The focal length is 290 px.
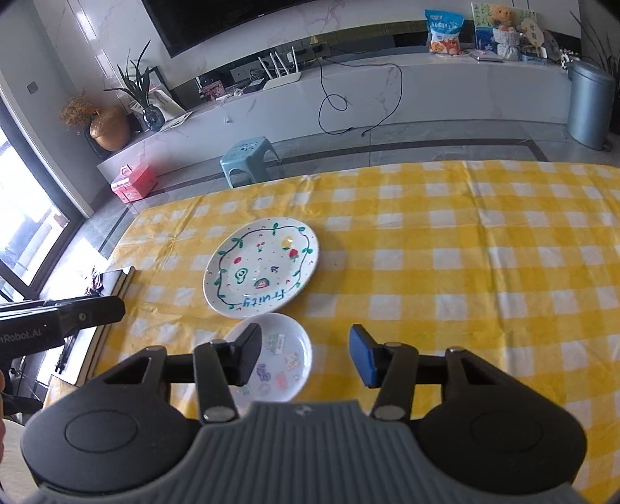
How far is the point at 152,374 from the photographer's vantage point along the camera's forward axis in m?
0.069

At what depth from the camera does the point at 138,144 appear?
1.585 meters

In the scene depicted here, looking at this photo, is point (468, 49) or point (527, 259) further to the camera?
point (468, 49)

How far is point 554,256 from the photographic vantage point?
223 millimetres

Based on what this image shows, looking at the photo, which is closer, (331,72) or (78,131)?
(331,72)

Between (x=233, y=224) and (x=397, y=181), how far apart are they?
240mm

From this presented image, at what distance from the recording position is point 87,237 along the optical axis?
169.6 cm

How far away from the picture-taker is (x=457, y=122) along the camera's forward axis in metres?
1.132

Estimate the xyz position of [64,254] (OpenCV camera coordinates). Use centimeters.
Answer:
(-195.2, -5.7, 175.0)

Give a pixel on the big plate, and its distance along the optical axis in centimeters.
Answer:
(261, 267), 33.4 centimeters

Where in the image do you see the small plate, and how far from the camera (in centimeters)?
(282, 360), 25.5 centimeters

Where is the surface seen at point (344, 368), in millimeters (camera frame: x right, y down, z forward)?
(34, 92, 236)

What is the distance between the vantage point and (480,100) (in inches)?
40.33

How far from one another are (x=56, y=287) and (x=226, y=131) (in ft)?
5.205

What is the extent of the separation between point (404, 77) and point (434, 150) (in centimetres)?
37.6

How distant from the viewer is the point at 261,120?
136.9 centimetres

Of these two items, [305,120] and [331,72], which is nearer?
[331,72]

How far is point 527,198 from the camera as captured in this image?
0.280 m

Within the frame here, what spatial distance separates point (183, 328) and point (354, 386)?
0.689 feet
